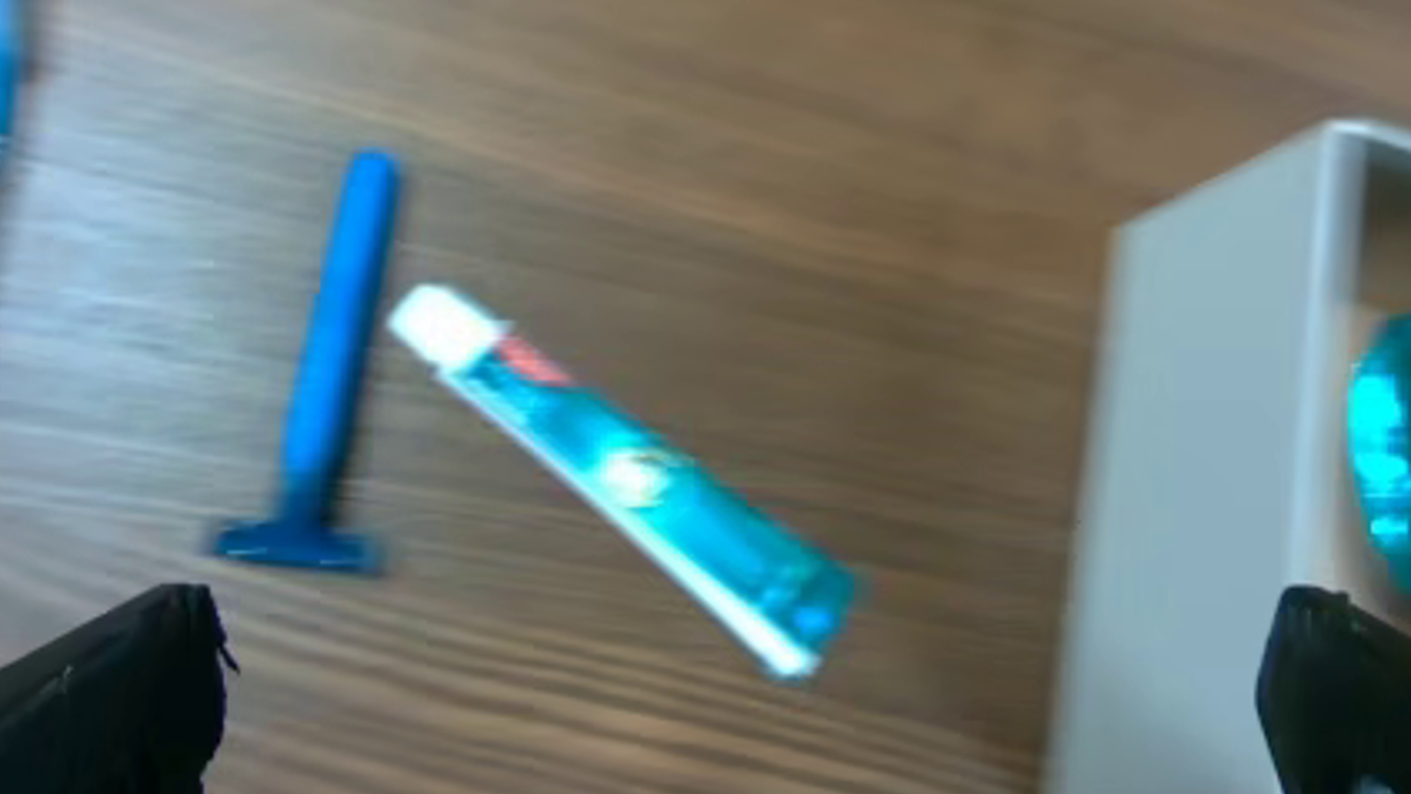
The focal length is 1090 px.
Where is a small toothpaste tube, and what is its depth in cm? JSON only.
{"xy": [765, 582], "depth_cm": 29.4}
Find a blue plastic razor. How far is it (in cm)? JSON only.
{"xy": [291, 538], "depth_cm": 27.3}
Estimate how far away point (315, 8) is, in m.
0.320
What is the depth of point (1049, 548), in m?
0.321
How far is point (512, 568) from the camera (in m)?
0.291
